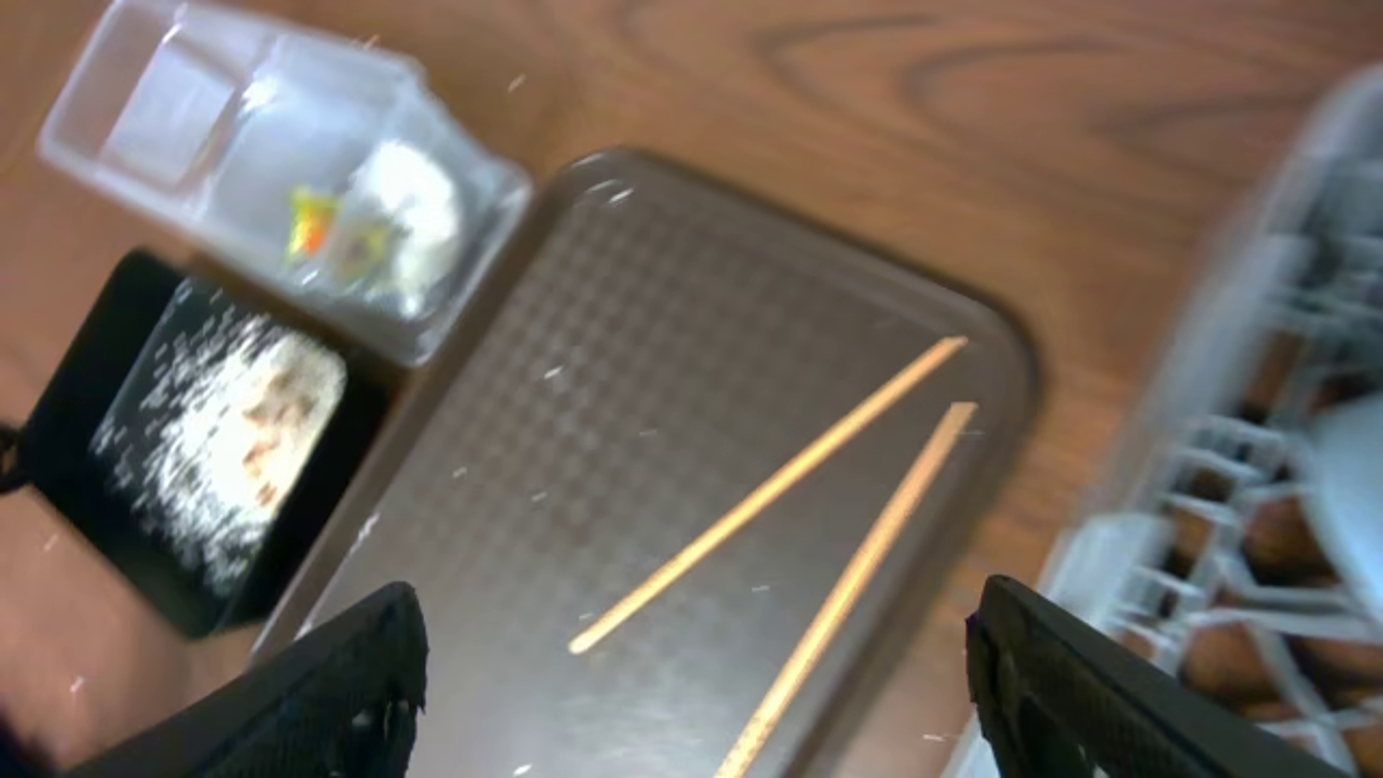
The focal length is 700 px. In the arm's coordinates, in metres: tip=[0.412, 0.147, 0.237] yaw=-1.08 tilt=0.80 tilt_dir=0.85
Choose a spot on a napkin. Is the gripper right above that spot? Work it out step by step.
Napkin: pixel (411, 206)
Going straight down, the gripper lands at: (874, 622)
Error right in the picture ≈ -0.260 m
Error up in the picture ≈ 0.244 m
Picture right, in the arm's axes = (cos(yaw), sin(yaw)) = (cos(-1.08), sin(-1.08)) = (0.471, -0.882)
Picture up, in the arm's axes = (-sin(yaw), cos(yaw)) = (0.882, 0.471)
Move = error right × picture right + error up × picture up = -0.260 × (0.471, -0.882) + 0.244 × (0.882, 0.471) = (0.093, 0.344) m
New position = tip + move = (0.412, 0.147) + (0.093, 0.344) = (0.505, 0.491) m
Length of the move = √(0.093² + 0.344²) = 0.356 m
Lined up (within 0.02 m)? 0.356 ≥ 0.02, so no
